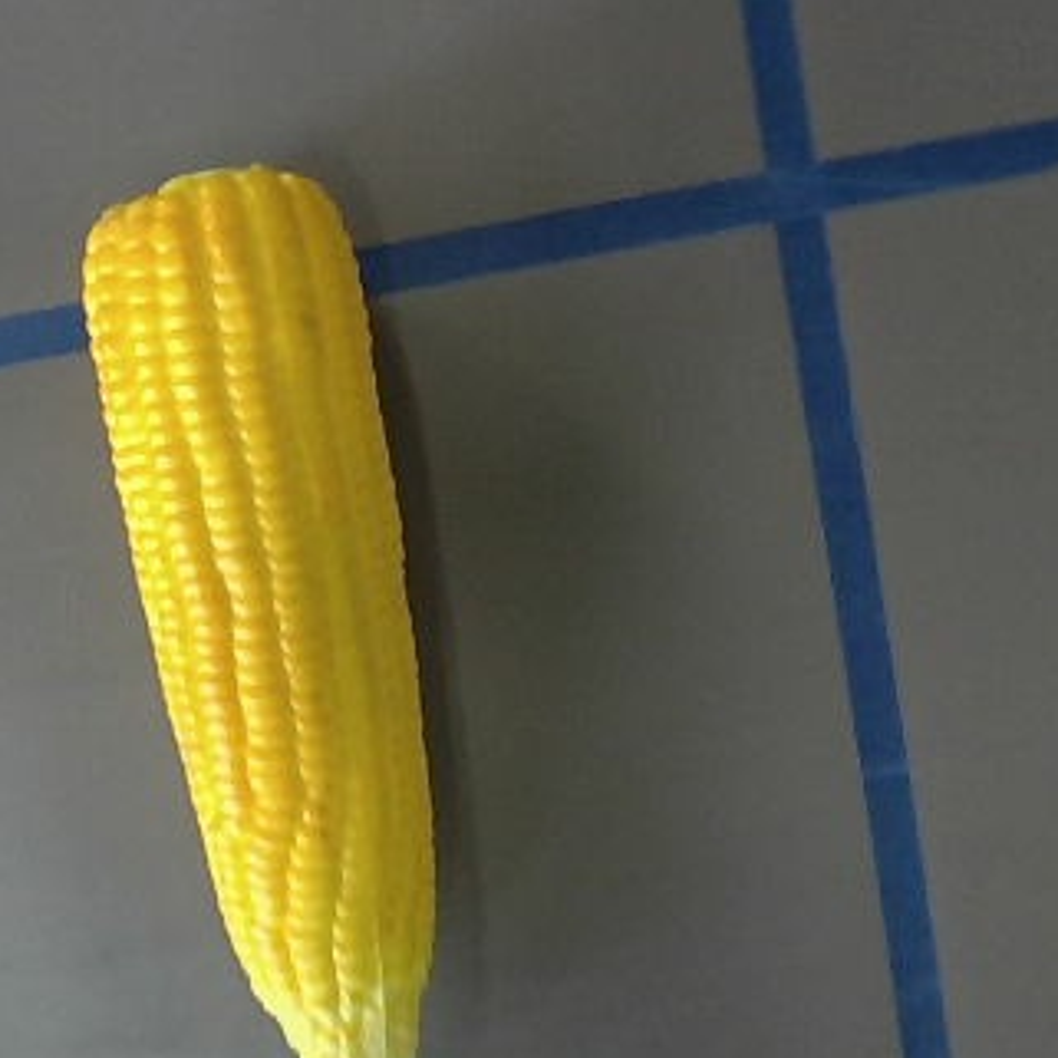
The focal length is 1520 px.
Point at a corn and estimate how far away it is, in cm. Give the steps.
Location: (225, 314)
Edge pixels: (164, 681), (411, 638)
Size in pixels = √((411 - 164)² + (681 - 638)²) = 251 px
True size ≈ 4.7 cm
Depth = focal length × true size / size in pixels = 1520 × 4.7 / 251 = 28.5 cm
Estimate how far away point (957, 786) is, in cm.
31.1
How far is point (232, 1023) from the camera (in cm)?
32.3
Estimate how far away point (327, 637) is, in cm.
27.5
